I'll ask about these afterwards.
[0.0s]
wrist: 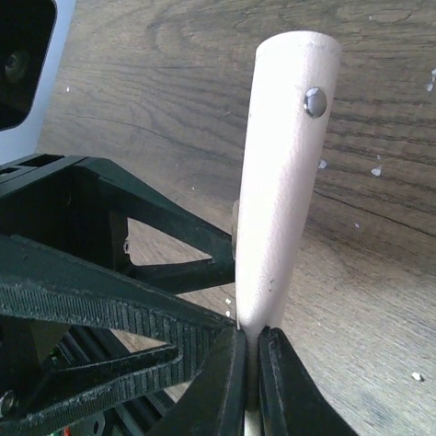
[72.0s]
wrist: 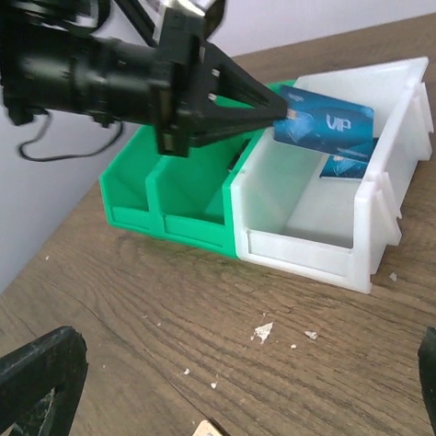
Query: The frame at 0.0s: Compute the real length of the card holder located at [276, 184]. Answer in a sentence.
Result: The physical length of the card holder located at [276, 184] comes to roughly 7.0 centimetres.
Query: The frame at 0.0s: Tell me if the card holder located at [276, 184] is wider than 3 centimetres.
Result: nope
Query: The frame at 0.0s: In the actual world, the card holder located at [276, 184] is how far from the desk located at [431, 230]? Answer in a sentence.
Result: Going straight from the card holder located at [276, 184] to the desk located at [431, 230] covers 11.7 centimetres.
